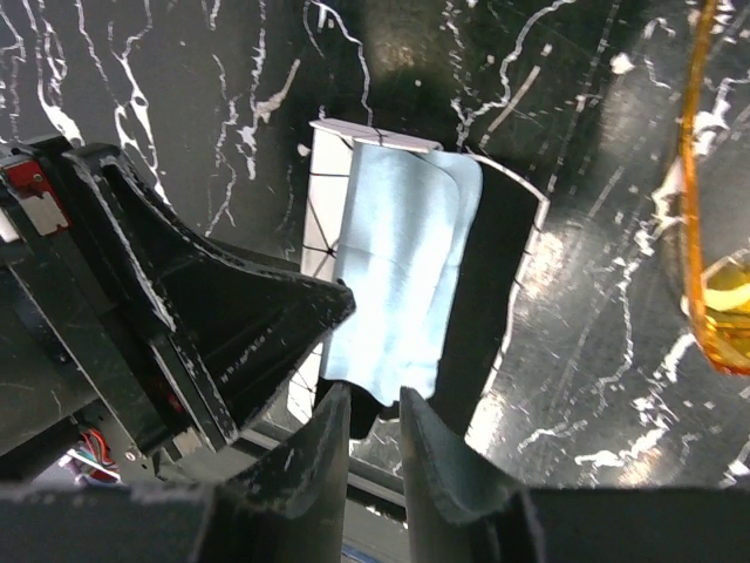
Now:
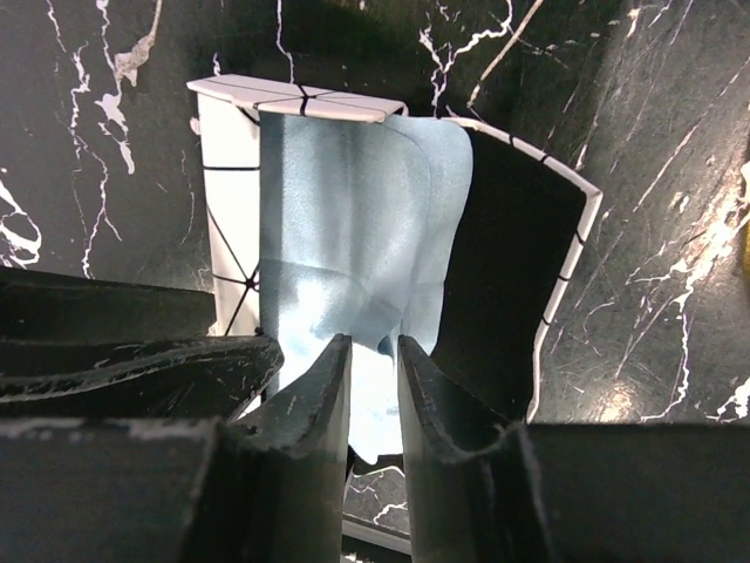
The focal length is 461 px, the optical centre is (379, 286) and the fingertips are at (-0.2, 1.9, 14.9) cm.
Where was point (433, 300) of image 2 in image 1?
[450, 277]
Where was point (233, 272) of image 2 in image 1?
[319, 244]
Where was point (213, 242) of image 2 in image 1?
[308, 222]
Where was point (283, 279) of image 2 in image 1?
[350, 260]
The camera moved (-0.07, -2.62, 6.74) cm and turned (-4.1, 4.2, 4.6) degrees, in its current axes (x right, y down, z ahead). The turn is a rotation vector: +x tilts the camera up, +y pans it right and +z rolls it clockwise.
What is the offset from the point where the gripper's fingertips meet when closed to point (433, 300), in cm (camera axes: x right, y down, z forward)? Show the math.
Match in image 1: (450, 277)
Lens distortion: small
Corrected for the turn = (450, 277) rotated by (4.1, -4.2, -4.6) degrees = (414, 240)
Disparity in y = 240 - 300 = -60 px
Pixels from centre = 240 - 286 = -46 px
Depth = (focal length · move down - pixels from centre · move ahead) / disparity = (461 · (-2.62) - (-46) · 6.74) / (-60) = (-1207.82 - (-310.04)) / (-60) = -897.78 / (-60) = 15.0 cm
Right of the camera = (x - centre x) · depth / focal length = (433 - 379) · 15.0 / 461 = 1.8 cm
Down from the camera = (y - centre y) · depth / focal length = (300 - 286) · 15.0 / 461 = 0.5 cm
From the fingertips = (right, down, depth) - fingertips = (1.8, 0.5, 15.0) - (-0.2, 1.9, 14.9) = (2.0, -1.4, 0.1) cm
Between the fingers? maybe
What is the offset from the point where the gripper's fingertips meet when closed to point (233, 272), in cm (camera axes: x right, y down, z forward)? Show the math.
Match in image 1: (319, 244)
Lens distortion: small
Corrected for the turn = (319, 244) rotated by (4.1, -4.2, -4.6) degrees = (279, 216)
Disparity in y = 216 - 272 = -56 px
Pixels from centre = 216 - 286 = -70 px
Depth = (focal length · move down - pixels from centre · move ahead) / disparity = (461 · (-2.62) - (-70) · 6.74) / (-56) = (-1207.82 - (-471.8)) / (-56) = -736.02 / (-56) = 13.1 cm
Right of the camera = (x - centre x) · depth / focal length = (233 - 379) · 13.1 / 461 = -4.1 cm
Down from the camera = (y - centre y) · depth / focal length = (272 - 286) · 13.1 / 461 = -0.4 cm
From the fingertips = (right, down, depth) - fingertips = (-4.1, -0.4, 13.1) - (-0.2, 1.9, 14.9) = (-3.9, -2.3, -1.8) cm
Between the fingers? no
